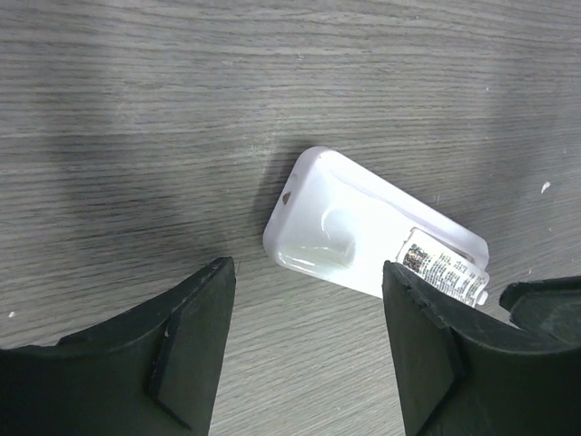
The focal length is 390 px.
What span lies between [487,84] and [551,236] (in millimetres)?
142

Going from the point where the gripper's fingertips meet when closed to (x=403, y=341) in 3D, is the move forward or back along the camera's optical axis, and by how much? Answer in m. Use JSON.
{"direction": "back", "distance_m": 0.038}

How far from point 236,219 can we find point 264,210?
0.039 ft

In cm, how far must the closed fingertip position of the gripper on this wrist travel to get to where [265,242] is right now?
1.9

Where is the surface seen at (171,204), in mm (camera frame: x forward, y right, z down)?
(139, -41, -5)

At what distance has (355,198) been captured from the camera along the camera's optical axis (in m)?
0.153

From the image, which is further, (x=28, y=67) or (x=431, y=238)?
(x=431, y=238)

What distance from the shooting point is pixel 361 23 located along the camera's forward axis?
15.4 cm

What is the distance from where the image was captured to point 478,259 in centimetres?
19.7

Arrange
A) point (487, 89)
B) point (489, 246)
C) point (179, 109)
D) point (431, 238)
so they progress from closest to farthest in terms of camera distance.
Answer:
point (179, 109) < point (431, 238) < point (487, 89) < point (489, 246)

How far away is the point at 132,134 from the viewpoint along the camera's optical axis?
0.418ft

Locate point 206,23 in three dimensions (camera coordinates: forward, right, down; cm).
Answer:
(12.8, -2.7, -6.3)

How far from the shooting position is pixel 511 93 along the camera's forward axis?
0.686ft

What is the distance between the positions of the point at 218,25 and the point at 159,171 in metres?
0.052

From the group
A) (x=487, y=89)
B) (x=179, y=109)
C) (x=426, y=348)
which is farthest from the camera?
(x=487, y=89)

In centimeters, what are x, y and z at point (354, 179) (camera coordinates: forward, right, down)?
(15.3, 2.5, -1.5)

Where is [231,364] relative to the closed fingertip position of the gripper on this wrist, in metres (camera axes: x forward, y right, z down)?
(0.021, -0.031, 0.044)

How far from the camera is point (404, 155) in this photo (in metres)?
0.184

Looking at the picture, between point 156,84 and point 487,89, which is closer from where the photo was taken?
point 156,84

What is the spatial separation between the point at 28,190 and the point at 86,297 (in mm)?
39

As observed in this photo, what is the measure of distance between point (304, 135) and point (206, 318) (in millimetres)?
81

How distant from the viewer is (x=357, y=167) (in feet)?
0.512

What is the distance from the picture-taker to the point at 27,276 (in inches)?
4.91

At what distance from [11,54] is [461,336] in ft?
0.428

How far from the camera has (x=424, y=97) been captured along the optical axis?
0.591 feet

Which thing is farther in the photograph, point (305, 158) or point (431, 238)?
point (431, 238)

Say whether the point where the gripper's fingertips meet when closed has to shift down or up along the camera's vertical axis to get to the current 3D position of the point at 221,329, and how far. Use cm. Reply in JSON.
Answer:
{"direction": "down", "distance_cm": 1.8}
